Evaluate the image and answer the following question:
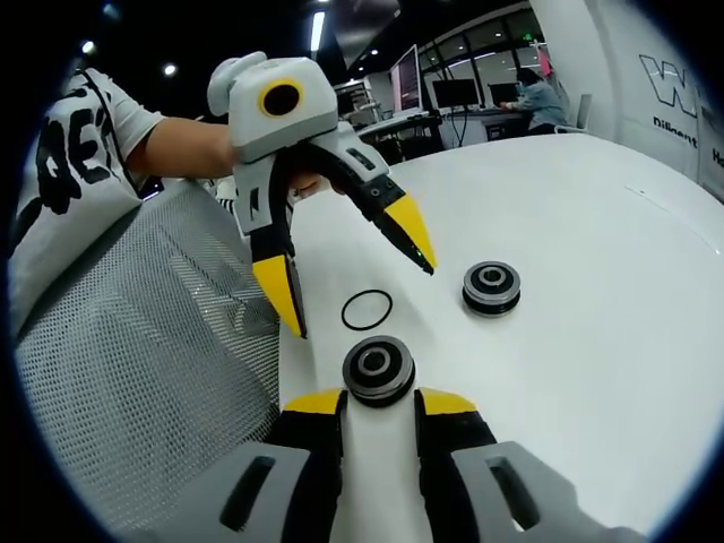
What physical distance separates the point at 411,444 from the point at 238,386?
0.140 m

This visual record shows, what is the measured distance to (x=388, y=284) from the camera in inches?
8.31

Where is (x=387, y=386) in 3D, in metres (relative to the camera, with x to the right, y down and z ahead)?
(0.008, 0.058, 0.119)

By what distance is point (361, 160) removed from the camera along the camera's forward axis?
0.150 m

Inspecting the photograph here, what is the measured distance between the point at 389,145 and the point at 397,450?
129.66 inches

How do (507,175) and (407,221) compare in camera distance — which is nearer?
(407,221)

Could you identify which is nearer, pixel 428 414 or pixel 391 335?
pixel 428 414

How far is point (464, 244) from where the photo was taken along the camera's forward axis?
224 millimetres

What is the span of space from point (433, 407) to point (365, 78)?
5333mm

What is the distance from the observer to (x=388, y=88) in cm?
369.7

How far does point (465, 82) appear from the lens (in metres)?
1.714

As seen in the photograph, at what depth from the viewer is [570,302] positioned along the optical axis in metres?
0.131

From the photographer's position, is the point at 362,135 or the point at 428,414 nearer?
the point at 428,414

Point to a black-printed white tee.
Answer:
(68, 147)

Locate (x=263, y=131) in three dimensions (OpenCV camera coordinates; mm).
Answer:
(-69, -92, 118)

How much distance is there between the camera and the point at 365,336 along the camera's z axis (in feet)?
0.566

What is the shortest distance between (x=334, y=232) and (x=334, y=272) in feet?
0.335

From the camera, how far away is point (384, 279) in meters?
0.218
